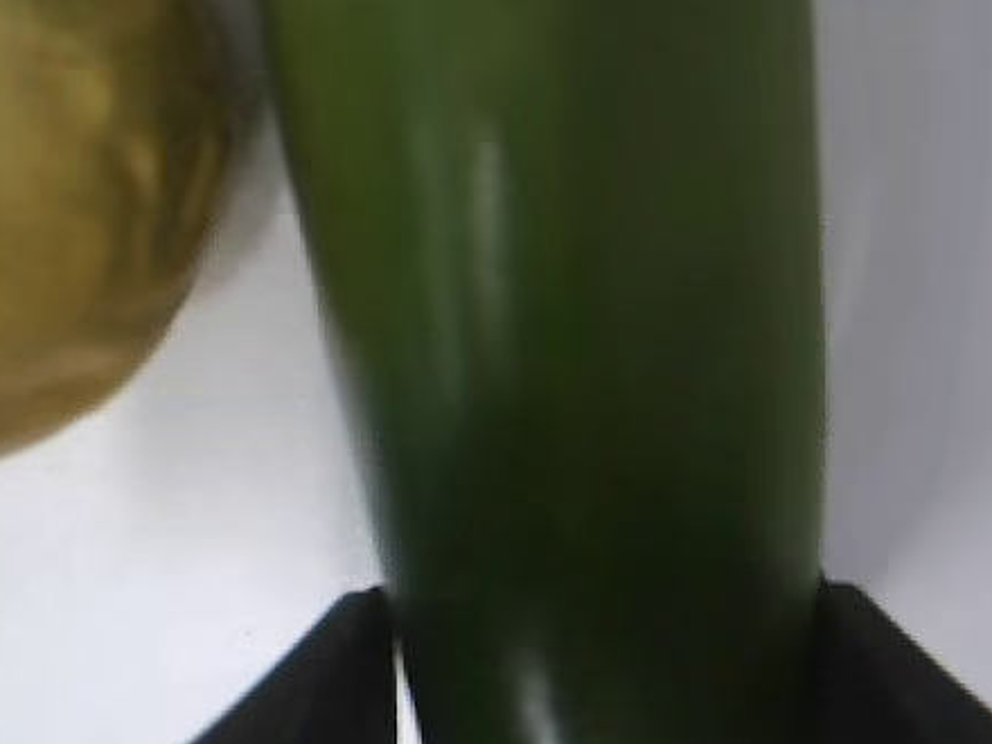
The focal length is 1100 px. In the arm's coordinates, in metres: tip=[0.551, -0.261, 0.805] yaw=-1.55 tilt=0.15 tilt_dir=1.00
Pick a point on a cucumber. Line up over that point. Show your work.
Cucumber: at (576, 379)
Spot straight below the gripper: (594, 658)
Offset right in the picture ≈ 0.001 m
Offset up in the picture ≈ 0.038 m
Picture right, in the arm's axes = (cos(yaw), sin(yaw)) = (cos(-1.55), sin(-1.55)) = (0.021, -1.000)
Picture up, in the arm's axes = (-sin(yaw), cos(yaw)) = (1.000, 0.021)
Move = offset right · picture right + offset up · picture up = 0.001 · (0.021, -1.000) + 0.038 · (1.000, 0.021) = (0.038, 0.000) m
New position = tip + move = (0.551, -0.261) + (0.038, 0.000) = (0.589, -0.261) m
Length of the move = √(0.038² + 0.000²) = 0.038 m
Lined up before the move (within 0.02 m)? 0.038 ≥ 0.02, so no
